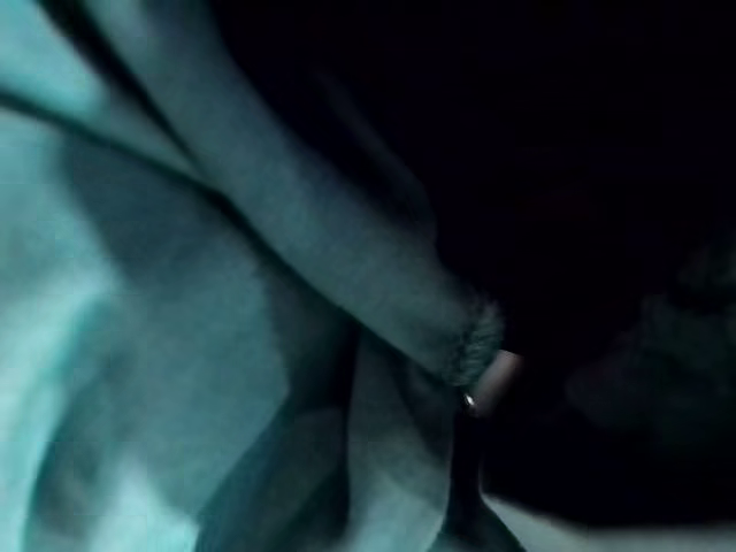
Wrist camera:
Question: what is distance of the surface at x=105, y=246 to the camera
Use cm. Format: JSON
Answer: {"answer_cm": 6.5}

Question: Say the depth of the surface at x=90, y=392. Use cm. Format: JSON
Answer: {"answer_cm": 6.4}

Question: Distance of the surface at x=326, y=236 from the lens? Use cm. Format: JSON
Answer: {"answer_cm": 6.2}

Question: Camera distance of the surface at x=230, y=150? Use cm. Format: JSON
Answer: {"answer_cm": 6.3}

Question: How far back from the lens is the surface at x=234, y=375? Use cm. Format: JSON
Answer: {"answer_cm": 6.4}

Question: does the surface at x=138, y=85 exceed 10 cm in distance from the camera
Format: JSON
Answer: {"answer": false}

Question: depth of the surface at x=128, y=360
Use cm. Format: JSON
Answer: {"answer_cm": 6.5}

